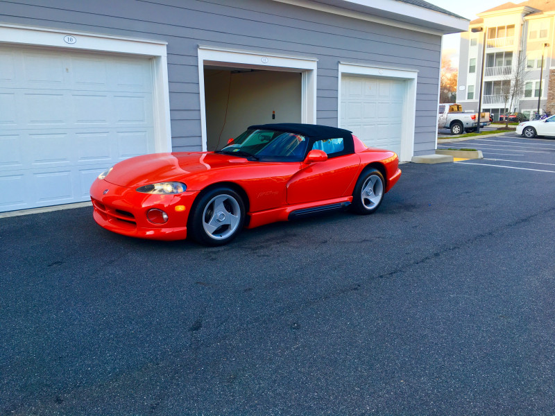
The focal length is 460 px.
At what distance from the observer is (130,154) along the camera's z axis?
25.5 feet

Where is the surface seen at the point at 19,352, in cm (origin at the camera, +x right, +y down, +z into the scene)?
(-161, 90, 288)

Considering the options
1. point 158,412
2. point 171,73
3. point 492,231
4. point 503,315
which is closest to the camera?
point 158,412

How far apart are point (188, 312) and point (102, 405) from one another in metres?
1.13

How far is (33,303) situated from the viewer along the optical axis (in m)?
3.58

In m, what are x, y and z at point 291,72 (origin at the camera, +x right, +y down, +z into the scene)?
(0.31, -3.13, 10.68)

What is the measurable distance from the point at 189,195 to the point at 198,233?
0.43 m

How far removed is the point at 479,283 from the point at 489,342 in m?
1.11

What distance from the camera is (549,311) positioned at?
11.7 ft

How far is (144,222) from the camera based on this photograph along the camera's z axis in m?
4.67

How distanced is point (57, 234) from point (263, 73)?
302 inches

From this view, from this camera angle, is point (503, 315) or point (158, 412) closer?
point (158, 412)

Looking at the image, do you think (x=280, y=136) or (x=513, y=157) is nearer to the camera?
(x=280, y=136)

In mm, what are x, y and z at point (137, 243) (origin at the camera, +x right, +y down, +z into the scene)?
(-1523, 389, 5051)

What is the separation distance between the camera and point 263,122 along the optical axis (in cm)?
1206

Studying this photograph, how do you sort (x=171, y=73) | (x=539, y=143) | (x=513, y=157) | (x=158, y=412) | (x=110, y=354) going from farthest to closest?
(x=539, y=143)
(x=513, y=157)
(x=171, y=73)
(x=110, y=354)
(x=158, y=412)

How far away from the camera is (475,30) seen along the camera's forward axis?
74.0 feet

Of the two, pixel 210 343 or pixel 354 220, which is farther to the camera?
pixel 354 220

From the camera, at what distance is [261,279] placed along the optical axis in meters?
4.15

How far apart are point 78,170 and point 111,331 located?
473 centimetres

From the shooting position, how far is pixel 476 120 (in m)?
26.5

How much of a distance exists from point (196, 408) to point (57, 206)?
5.57m

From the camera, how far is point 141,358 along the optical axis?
2.84m
